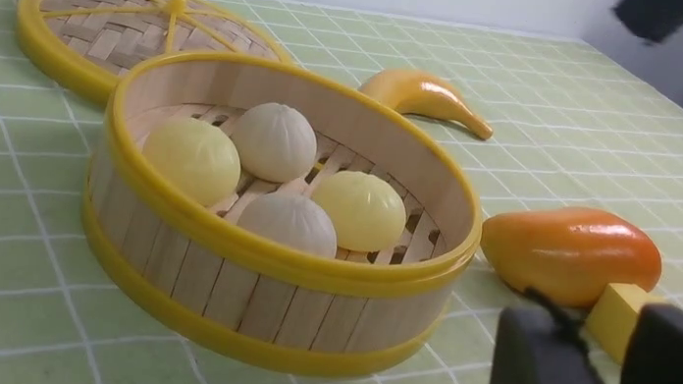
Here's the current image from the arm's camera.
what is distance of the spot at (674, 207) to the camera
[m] 0.836 m
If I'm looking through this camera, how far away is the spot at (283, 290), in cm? 41.4 cm
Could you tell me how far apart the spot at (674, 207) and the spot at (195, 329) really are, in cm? 55.1 cm
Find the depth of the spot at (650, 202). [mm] 822 mm
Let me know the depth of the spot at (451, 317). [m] 0.540 m
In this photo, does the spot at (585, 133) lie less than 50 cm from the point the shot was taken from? no
